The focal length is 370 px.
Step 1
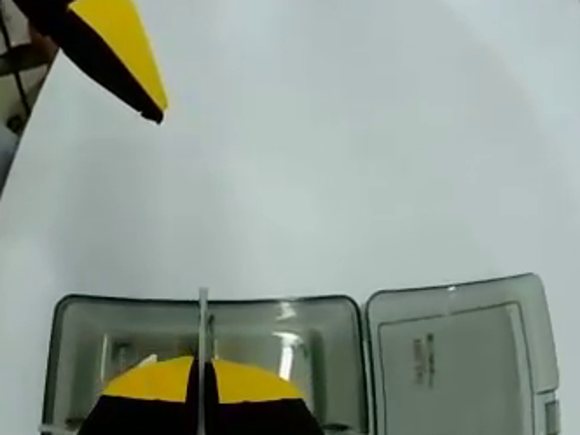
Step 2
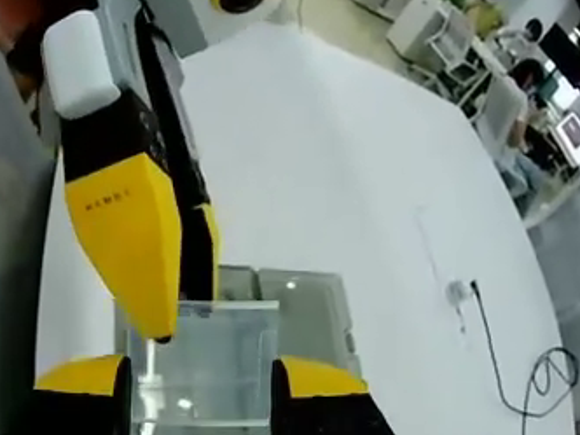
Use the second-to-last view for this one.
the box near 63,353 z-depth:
11.3 centimetres.
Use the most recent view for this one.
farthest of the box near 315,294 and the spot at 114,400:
The box near 315,294.
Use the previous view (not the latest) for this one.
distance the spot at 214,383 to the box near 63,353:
6.5 centimetres.
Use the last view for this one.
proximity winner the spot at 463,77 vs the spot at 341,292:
The spot at 341,292.
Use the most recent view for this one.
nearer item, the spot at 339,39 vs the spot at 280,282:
The spot at 280,282.
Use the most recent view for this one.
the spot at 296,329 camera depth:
36.6 centimetres.
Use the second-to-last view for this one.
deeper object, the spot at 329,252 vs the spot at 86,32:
The spot at 329,252.
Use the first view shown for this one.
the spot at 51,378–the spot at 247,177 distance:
15.1 centimetres.
